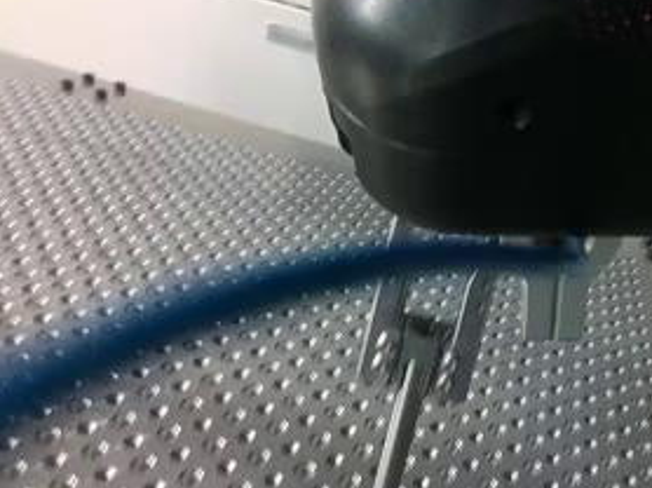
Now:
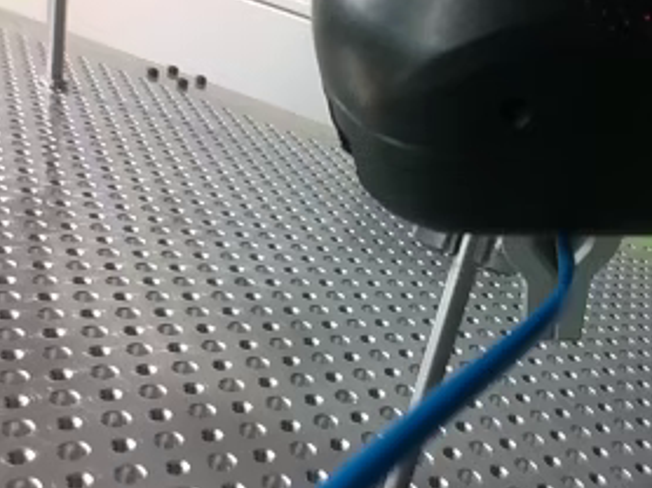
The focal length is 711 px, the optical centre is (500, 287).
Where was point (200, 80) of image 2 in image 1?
[119, 88]
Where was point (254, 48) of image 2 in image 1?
[171, 19]
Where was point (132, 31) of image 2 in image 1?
[38, 9]
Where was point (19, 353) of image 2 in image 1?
out of view
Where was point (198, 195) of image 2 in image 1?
[132, 242]
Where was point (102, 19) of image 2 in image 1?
out of view
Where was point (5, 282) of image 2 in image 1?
out of view
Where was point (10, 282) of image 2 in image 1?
out of view
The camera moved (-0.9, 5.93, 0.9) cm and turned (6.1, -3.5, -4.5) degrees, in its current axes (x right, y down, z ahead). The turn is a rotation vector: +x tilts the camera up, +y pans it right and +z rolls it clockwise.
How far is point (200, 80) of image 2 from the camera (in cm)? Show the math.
In image 1: (119, 88)
Lens distortion: small
With the camera's turn undone = (119, 88) rotated by (-6.1, 3.5, 4.5) degrees = (195, 146)
Shift in y = 146 − 80 = 66 px
Pixels from centre = 146 − 287 = -141 px
Depth = (focal length × move down − pixels from centre × move ahead) ÷ shift = (711 × 5.93 − (-141) × 0.9) ÷ 66 = (4216.23 − (-126.9)) ÷ 66 = 4343.13 ÷ 66 = 65.8 cm
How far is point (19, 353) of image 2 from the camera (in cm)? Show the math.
In image 1: out of view, so can't triangulate
Depth by eye ≈ 26.2 cm
